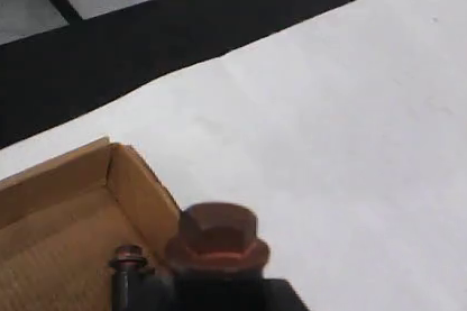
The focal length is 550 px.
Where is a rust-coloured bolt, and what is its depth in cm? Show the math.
Location: (216, 239)
Opposite edges: (174, 237), (257, 237)
Apparent size = 257 - 174 = 83 px
True size ~ 1.6 cm
Depth = focal length * true size / apparent size = 550 * 1.6 / 83 = 10.6 cm
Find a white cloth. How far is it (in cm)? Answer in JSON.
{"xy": [387, 133], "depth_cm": 42.2}
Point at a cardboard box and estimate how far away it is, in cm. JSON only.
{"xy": [0, 271], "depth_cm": 27.5}
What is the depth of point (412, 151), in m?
0.420
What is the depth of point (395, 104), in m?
0.441
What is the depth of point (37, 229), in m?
0.292
